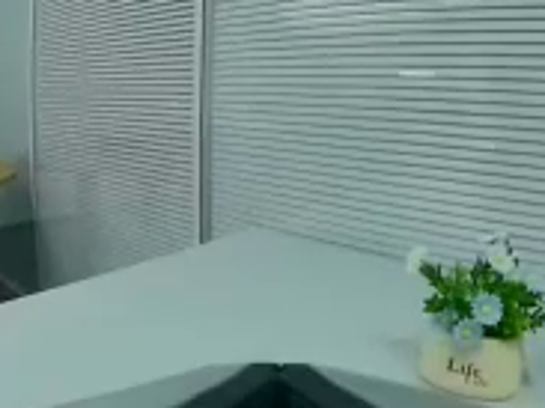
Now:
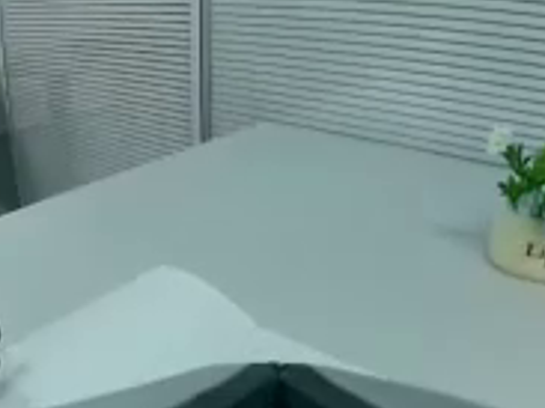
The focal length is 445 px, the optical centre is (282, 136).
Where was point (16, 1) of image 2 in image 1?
[49, 97]
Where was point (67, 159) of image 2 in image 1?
[85, 248]
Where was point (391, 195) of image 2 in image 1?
[355, 294]
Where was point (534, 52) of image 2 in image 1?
[505, 149]
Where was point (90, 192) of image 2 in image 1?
[83, 282]
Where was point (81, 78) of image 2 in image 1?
[103, 172]
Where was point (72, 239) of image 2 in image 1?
[56, 323]
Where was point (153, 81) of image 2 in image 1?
[165, 178]
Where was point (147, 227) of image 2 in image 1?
[121, 317]
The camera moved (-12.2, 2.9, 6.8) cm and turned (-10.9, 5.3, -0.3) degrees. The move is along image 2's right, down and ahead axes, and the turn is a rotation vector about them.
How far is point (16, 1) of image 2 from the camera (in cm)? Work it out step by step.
Match in image 1: (49, 97)
Lens distortion: too large to triangulate
Depth ≈ 161.6 cm
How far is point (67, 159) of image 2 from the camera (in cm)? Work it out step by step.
Match in image 1: (85, 248)
Lens distortion: too large to triangulate
Depth ≈ 165.7 cm
